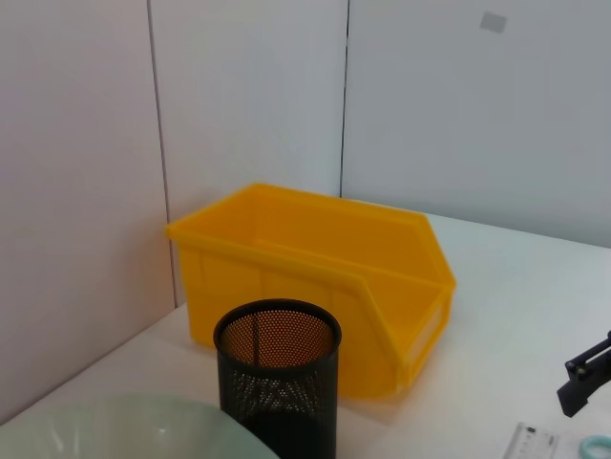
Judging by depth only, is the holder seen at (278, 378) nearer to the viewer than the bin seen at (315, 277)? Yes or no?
yes
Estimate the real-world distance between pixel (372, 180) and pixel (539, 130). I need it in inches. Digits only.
9.6
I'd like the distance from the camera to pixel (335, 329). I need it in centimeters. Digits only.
37.7
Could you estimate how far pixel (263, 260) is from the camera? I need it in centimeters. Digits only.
44.3
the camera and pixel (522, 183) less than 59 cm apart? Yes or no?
no
